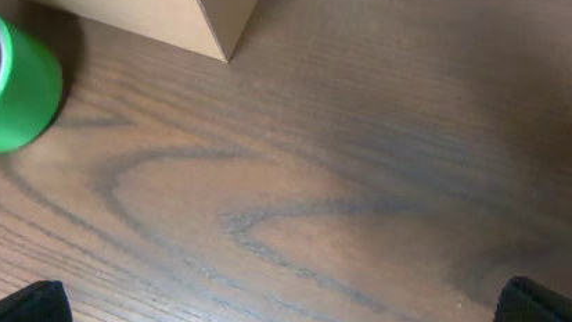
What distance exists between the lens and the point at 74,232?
291 mm

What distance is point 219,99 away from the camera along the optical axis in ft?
1.010

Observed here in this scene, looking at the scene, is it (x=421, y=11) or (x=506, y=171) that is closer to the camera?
(x=506, y=171)

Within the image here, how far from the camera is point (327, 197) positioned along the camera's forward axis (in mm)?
282

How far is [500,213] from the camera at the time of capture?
10.65 inches

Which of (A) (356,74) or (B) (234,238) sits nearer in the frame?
(B) (234,238)

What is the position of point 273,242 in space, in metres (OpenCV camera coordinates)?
(-0.008, 0.050, 0.278)

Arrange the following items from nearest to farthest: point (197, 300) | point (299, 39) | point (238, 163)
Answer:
point (197, 300) < point (238, 163) < point (299, 39)

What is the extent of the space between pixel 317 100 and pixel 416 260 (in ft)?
0.388

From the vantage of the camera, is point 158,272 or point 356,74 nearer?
point 158,272

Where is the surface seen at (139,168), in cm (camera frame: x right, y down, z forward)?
(-9.8, 0.5, 29.9)

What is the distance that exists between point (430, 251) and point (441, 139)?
0.233 ft

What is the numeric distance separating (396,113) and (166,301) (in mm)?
187

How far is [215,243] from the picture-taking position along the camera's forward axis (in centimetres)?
28.1

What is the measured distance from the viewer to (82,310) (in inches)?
10.88

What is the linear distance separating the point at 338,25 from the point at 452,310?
19.8 cm

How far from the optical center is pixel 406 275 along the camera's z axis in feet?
0.871

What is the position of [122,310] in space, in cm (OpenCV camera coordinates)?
(-10.0, 9.1, 27.4)

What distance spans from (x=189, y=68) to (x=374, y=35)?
13.2 centimetres

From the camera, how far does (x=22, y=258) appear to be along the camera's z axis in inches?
11.38

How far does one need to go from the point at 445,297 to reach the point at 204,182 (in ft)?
0.529

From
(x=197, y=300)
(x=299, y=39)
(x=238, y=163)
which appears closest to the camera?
(x=197, y=300)

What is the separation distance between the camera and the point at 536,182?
10.77 inches
